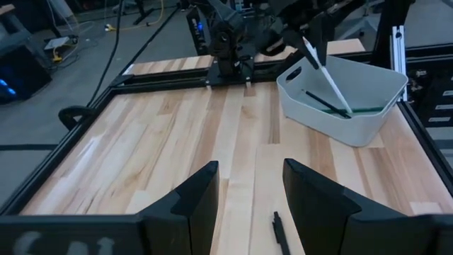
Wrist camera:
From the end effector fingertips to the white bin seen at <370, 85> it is 43.9 centimetres.
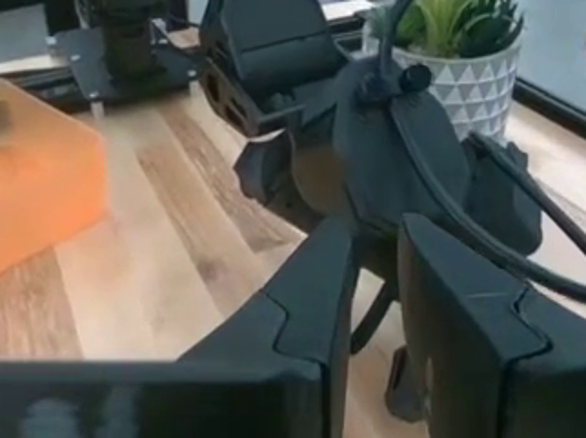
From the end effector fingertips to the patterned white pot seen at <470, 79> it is 36.4 centimetres.
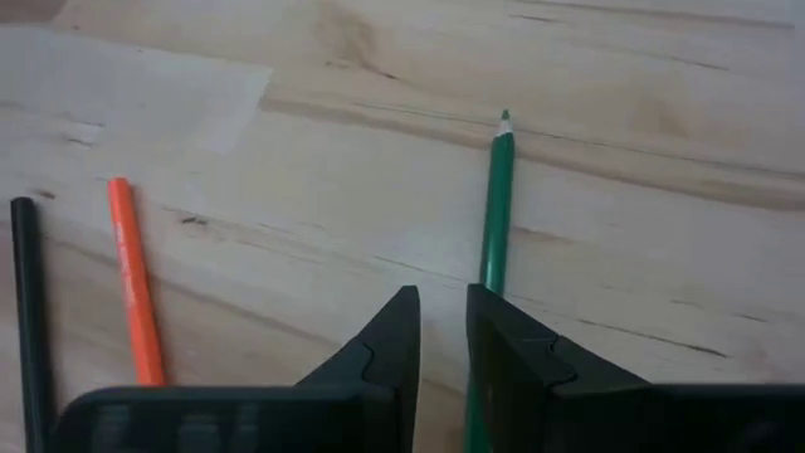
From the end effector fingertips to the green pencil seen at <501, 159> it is 5.3 centimetres.
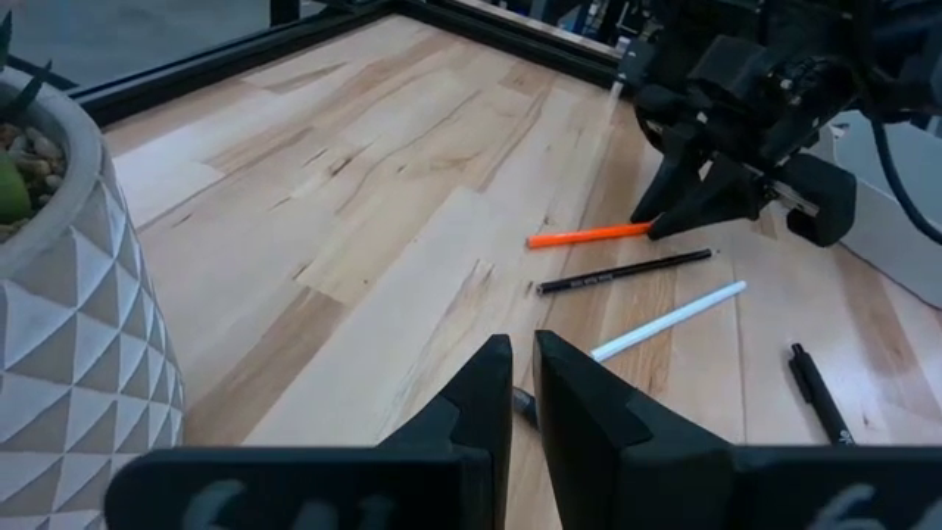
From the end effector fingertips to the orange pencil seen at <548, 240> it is 23.3 centimetres.
